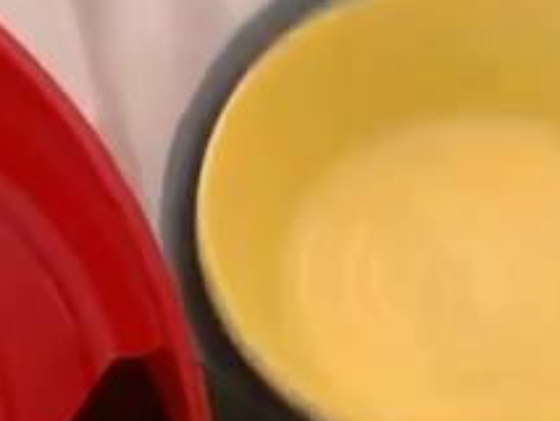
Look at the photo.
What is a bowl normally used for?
It is normally used for holding or serving food.
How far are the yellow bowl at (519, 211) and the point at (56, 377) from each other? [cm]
15.4
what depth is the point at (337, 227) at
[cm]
23.0
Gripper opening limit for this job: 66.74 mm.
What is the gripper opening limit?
66.74 mm
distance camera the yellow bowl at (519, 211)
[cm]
23.9
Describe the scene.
A round bowl with a yellow inside and a dark grey outside sits on a pale, pinkish-white surface. Part of a red, round-edged dish is on the left. A dark shape shows at the bottom edge, and the image is slightly blurry.
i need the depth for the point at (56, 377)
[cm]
11.8
